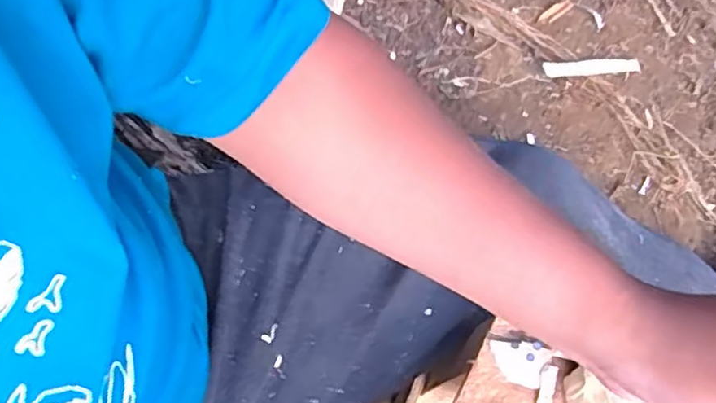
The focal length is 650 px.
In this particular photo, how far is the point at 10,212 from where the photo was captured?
0.233 m

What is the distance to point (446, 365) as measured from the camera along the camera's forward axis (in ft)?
1.711

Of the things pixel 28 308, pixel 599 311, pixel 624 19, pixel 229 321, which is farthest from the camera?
pixel 624 19

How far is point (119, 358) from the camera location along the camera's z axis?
278mm

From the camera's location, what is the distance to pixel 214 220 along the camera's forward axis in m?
0.474

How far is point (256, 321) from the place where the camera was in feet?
1.405

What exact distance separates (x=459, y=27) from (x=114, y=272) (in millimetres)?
682

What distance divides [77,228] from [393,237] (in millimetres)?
136

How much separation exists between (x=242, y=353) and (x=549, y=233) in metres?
0.218

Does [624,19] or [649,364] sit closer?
[649,364]

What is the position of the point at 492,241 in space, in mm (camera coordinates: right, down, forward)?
(62, 18, 293)

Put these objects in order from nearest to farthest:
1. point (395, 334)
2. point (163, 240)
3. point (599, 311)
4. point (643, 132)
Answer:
point (599, 311) → point (163, 240) → point (395, 334) → point (643, 132)

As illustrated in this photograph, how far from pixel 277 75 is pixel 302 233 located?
193mm

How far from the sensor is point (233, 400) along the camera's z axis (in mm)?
402

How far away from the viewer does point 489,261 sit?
0.968 ft

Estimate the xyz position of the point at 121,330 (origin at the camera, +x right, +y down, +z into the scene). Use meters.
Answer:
(-0.097, 0.054, 0.279)

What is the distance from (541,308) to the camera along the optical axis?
0.290 meters

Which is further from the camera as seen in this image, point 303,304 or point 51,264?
point 303,304

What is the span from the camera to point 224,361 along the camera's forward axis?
408mm

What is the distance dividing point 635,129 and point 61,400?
2.616 feet

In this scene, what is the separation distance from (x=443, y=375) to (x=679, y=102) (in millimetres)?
668

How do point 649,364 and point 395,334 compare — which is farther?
point 395,334

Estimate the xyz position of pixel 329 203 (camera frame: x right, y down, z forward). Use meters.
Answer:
(-0.013, 0.001, 0.317)
